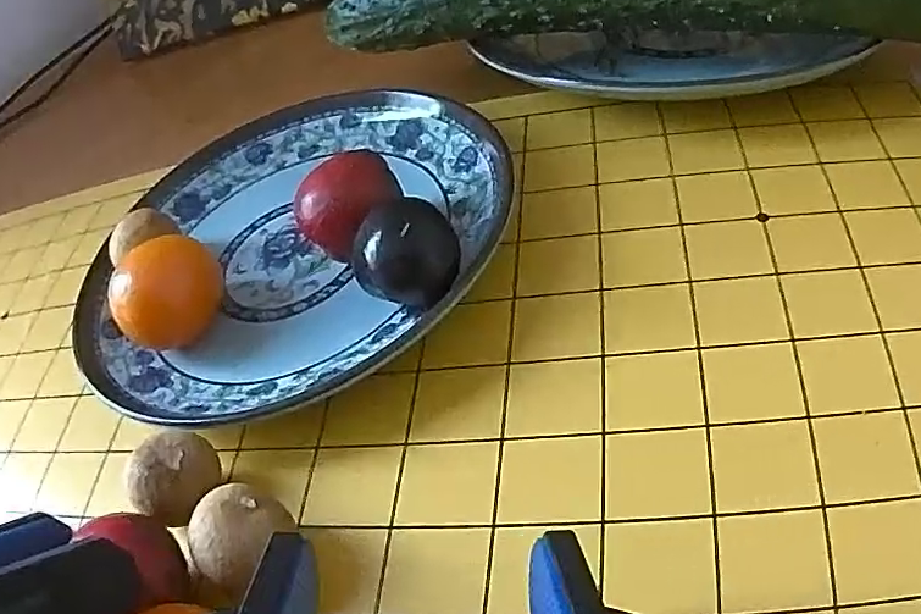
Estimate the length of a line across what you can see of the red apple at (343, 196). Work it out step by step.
Real size ≈ 3.1 cm
Opposite edges: (309, 240), (377, 154)
Size in the image = sqrt((377 - 309)^2 + (240 - 154)^2) = 110 px
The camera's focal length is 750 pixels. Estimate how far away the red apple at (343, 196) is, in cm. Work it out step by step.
Depth = focal length * real size / size in the image = 750 * 3.1 / 110 = 21.1 cm
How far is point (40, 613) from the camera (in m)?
0.118
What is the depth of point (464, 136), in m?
0.237
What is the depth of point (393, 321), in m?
0.201
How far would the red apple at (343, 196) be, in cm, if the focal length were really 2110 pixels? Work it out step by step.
Depth = focal length * real size / size in the image = 2110 * 3.1 / 110 = 59.5 cm
